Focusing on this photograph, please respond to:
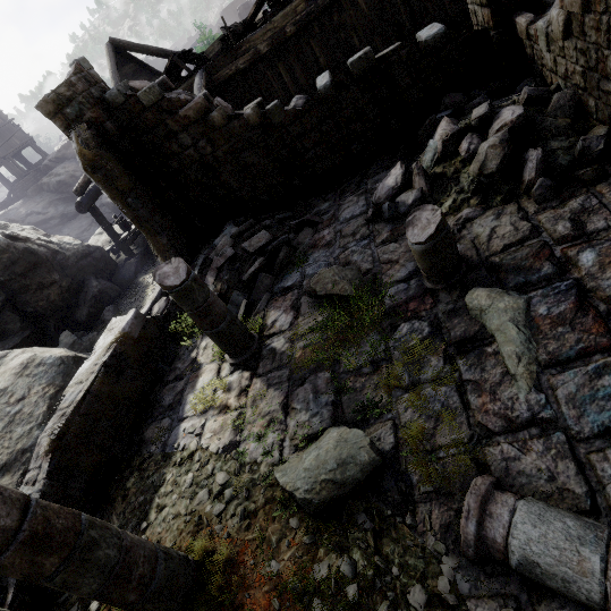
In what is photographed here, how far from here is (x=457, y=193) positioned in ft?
21.3

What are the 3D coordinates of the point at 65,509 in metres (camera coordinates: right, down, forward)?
(-2.18, 1.84, 3.30)

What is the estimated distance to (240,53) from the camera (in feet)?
42.5

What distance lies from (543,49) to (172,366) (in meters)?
9.35

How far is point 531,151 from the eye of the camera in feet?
18.7

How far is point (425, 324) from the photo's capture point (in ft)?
17.2

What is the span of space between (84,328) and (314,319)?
10973 millimetres

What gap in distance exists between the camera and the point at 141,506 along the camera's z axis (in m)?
5.69

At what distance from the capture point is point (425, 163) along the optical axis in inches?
287

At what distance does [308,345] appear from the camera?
596 cm

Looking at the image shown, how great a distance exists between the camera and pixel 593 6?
4.55 m

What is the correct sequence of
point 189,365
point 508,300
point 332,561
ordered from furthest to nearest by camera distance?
point 189,365 → point 508,300 → point 332,561

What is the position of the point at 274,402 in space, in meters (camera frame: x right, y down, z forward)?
(-0.50, 1.54, 5.83)

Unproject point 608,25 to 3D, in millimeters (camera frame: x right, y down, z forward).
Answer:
(3739, -3469, 4452)

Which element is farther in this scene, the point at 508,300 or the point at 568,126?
the point at 568,126

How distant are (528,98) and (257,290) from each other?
246 inches

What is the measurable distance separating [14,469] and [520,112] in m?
11.4

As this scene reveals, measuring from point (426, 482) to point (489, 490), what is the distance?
0.65 meters

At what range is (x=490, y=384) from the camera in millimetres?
4261

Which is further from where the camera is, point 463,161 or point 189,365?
point 189,365

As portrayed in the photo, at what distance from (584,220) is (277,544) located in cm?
568

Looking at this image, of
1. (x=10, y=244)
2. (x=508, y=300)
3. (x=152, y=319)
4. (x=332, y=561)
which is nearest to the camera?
(x=332, y=561)

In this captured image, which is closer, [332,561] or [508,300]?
[332,561]
